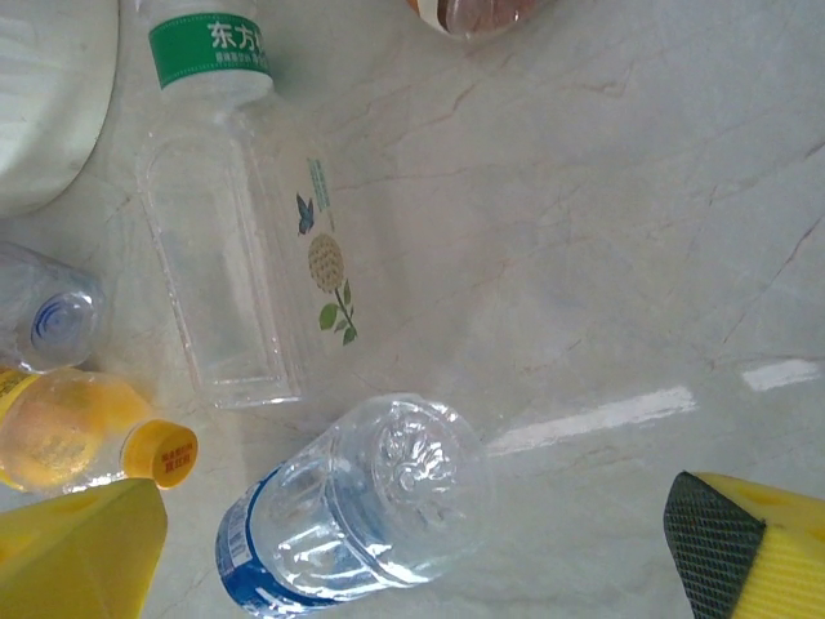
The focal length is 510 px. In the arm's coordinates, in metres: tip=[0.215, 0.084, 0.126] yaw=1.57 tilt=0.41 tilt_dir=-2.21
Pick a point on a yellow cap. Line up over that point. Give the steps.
Yellow cap: pixel (161, 450)
Spot straight below the gripper: (511, 338)
Gap right in the picture ≈ -0.152 m
Gap up in the picture ≈ -0.055 m
Picture right, in the arm's axes = (cos(yaw), sin(yaw)) = (cos(1.57), sin(1.57)) = (0.001, 1.000)
Picture up, in the arm's axes = (-sin(yaw), cos(yaw)) = (-1.000, 0.001)
Move = gap right * picture right + gap up * picture up = -0.152 * (0.001, 1.000) + (-0.055) * (-1.000, 0.001) = (0.055, -0.152) m
Goal = tip + move = (0.215, 0.084) + (0.055, -0.152) = (0.270, -0.068) m
Length of the move = sqrt(0.055^2 + (-0.152)^2) = 0.162 m
Lined up before the move (within 0.02 m)? 0.162 >= 0.02, so no
